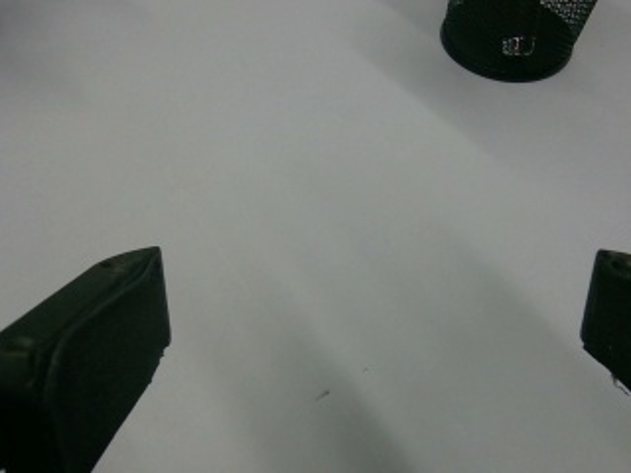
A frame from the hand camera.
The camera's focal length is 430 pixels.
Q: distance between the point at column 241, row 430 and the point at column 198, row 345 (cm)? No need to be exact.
4 cm
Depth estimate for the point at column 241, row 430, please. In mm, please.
163 mm
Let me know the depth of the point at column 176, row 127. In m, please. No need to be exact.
0.25 m
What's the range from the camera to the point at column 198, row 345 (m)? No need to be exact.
0.18 m
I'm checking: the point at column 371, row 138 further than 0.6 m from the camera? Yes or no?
no
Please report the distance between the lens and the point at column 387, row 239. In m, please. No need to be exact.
0.20 m
